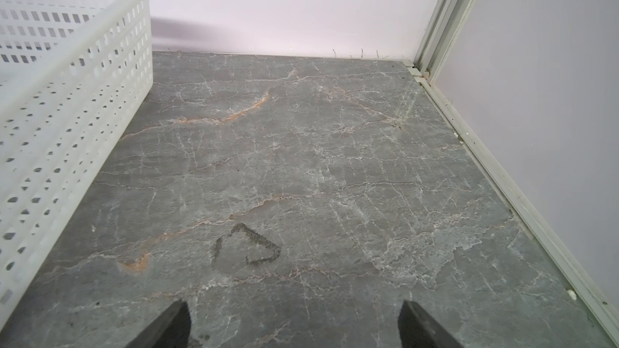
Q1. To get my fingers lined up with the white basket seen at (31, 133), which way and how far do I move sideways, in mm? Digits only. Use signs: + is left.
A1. 146

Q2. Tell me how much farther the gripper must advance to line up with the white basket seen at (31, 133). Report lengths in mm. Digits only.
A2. 74

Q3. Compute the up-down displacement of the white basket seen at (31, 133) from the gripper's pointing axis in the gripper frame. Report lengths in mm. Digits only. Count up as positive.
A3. 44

